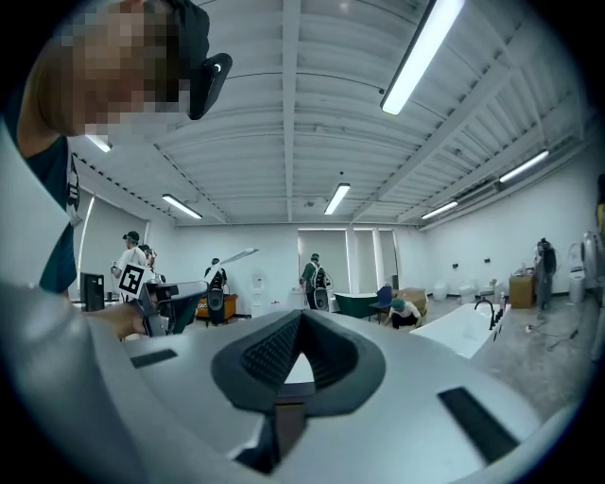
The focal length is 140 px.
the point at x=346, y=114 distance from lens: 122 centimetres
depth reading for the point at x=380, y=207: 360 centimetres
which farther the point at x=388, y=233 vs the point at x=275, y=185: The point at x=388, y=233
the point at x=301, y=212 compared to the point at x=325, y=194, nearer: The point at x=325, y=194
measured depth of the point at x=366, y=287: 404 centimetres
Euclidean the point at x=275, y=185–the point at x=388, y=233: 403 centimetres
